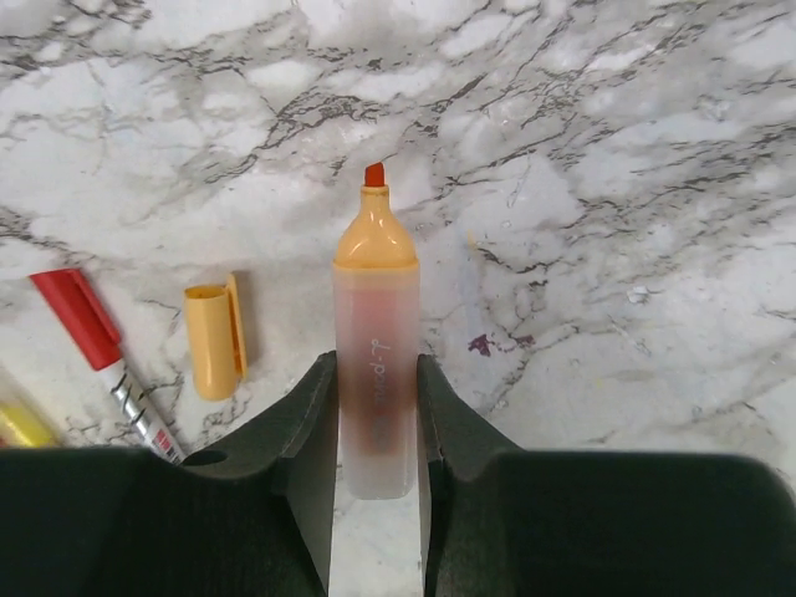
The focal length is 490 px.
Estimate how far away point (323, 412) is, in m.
0.107
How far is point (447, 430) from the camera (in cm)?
8.7
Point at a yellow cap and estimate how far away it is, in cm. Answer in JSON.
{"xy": [212, 305], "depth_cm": 16.7}
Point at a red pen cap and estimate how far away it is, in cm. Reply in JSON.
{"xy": [65, 289], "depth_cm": 17.8}
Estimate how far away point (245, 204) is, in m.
0.178
